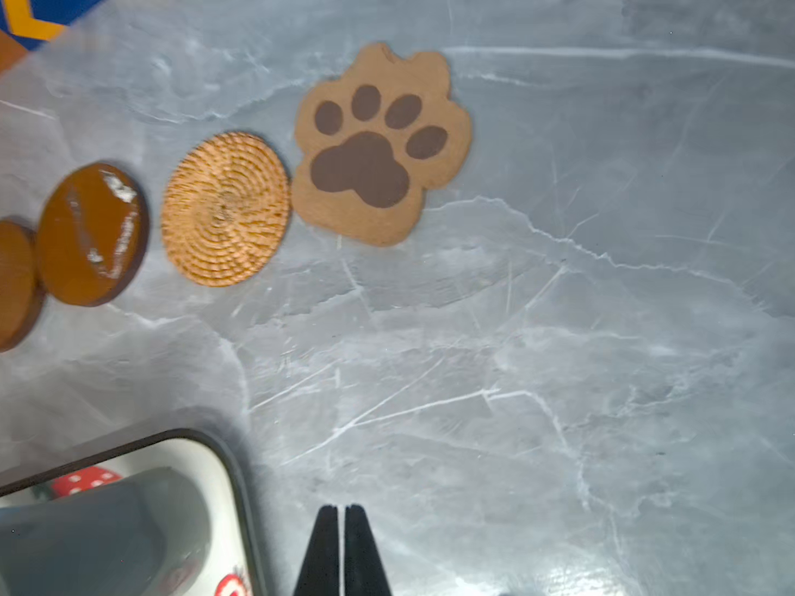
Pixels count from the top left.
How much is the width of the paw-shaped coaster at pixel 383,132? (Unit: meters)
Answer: 0.116 meters
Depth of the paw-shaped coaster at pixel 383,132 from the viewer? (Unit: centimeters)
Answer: 23.5 centimeters
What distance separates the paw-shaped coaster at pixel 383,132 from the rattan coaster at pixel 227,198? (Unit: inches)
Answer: 4.6 inches
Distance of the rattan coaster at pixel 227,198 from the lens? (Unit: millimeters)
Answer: 265 millimeters
